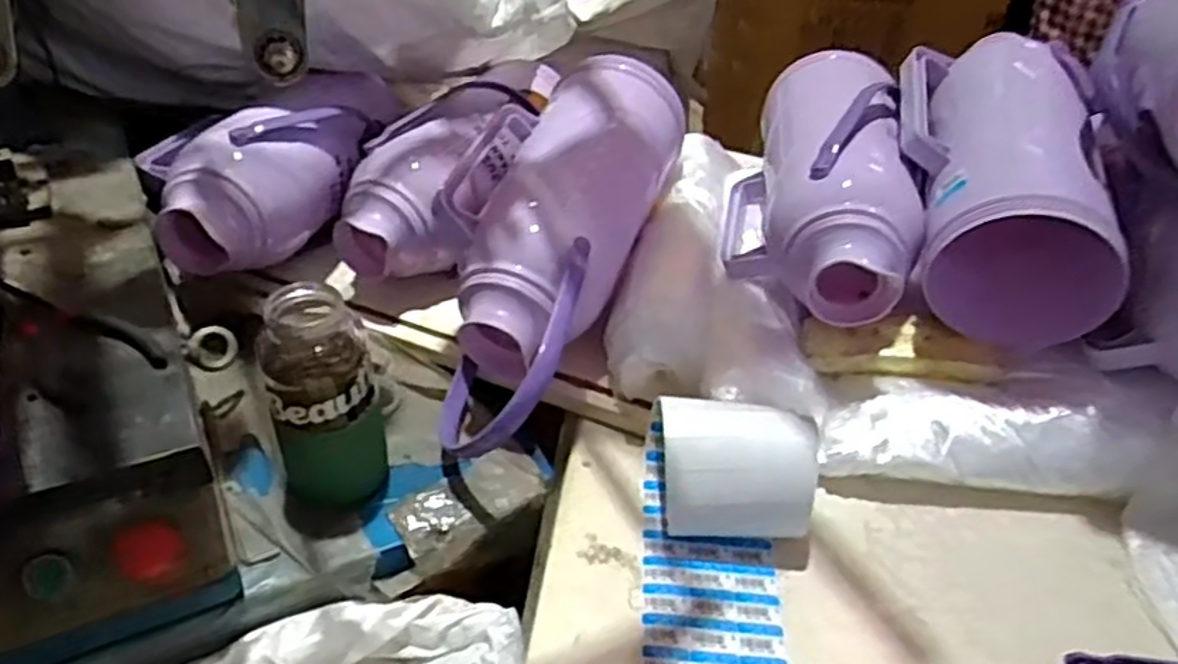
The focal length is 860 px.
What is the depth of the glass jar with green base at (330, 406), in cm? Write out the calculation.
Edge pixels: (296, 282), (349, 505)
Physical span: about 18.7 cm
Span in pixels = sqrt((349 - 296)^2 + (505 - 282)^2) = 229 px
Depth = focal length * physical span / span in pixels = 860 * 18.7 / 229 = 70.2 cm
